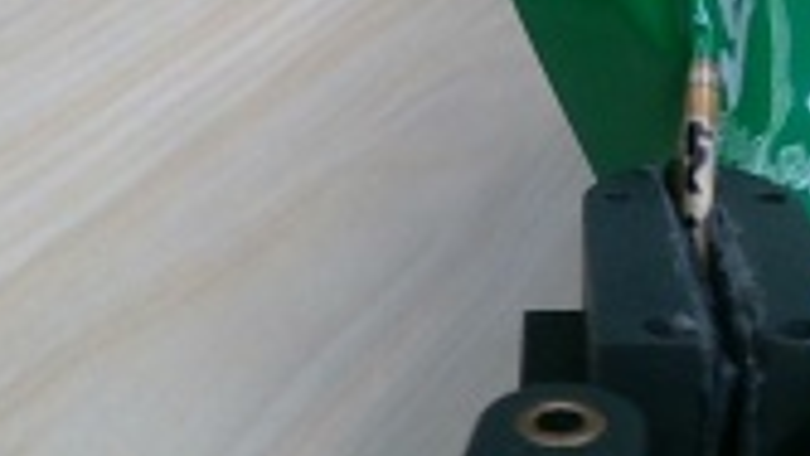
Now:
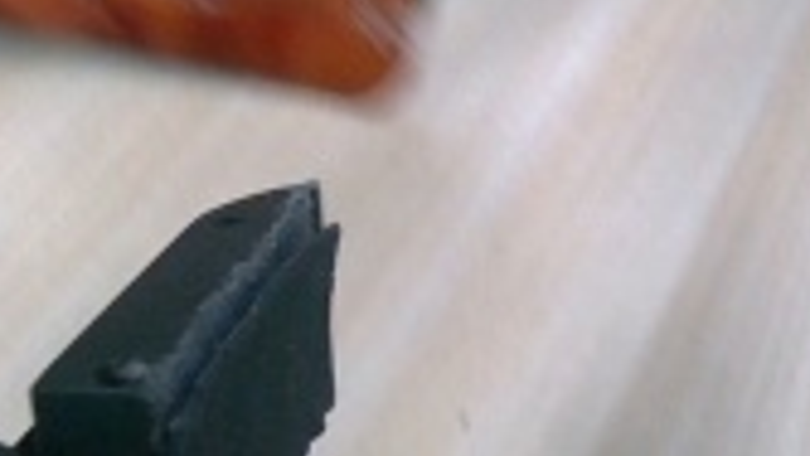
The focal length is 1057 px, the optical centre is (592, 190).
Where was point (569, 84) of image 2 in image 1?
out of view
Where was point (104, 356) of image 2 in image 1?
on the gripper
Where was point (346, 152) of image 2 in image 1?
out of view
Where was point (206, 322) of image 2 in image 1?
on the gripper
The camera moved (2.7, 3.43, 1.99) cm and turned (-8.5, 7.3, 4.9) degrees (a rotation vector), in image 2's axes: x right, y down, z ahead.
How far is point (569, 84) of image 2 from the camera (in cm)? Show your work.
Match in image 1: out of view, so can't triangulate
Depth by eye ≈ 19.2 cm
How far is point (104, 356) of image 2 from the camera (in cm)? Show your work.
Match in image 1: it moves with the camera, so can't triangulate
Depth by eye ≈ 7.0 cm
